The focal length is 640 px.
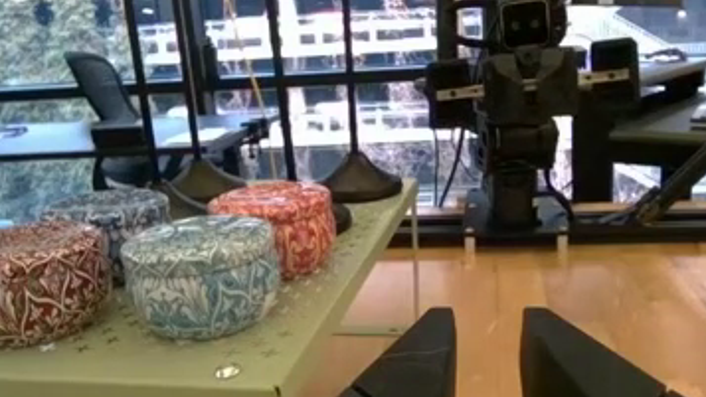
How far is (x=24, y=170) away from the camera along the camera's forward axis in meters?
3.54

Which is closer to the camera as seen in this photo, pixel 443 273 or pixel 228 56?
pixel 443 273

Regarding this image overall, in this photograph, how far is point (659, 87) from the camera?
49.73 inches

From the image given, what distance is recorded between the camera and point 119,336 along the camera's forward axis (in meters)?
0.28

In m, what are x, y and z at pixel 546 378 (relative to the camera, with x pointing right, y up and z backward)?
(0.027, -0.025, -0.084)

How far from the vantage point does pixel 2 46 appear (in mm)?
3671

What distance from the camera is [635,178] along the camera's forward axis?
3.561ft

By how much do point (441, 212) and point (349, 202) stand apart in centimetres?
39.9

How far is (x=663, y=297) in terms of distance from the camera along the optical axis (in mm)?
571

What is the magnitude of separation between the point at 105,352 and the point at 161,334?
0.02 meters

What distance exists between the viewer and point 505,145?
702 mm

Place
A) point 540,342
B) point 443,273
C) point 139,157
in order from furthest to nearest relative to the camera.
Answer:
point 139,157, point 443,273, point 540,342

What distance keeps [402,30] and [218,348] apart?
3371mm

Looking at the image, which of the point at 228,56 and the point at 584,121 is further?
the point at 228,56

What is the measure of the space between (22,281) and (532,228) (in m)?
0.59

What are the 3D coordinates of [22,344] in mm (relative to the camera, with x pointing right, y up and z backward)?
(-134, -60, -276)

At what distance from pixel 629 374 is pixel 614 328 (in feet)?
1.63

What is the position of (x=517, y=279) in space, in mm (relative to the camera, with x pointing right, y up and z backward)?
(171, -84, -645)

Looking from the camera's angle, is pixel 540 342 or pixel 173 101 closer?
pixel 540 342

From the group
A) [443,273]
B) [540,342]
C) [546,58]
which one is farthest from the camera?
[443,273]

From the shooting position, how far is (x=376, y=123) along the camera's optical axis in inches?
142.89

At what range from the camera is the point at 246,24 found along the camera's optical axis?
11.635 feet

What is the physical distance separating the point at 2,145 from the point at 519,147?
205.4cm
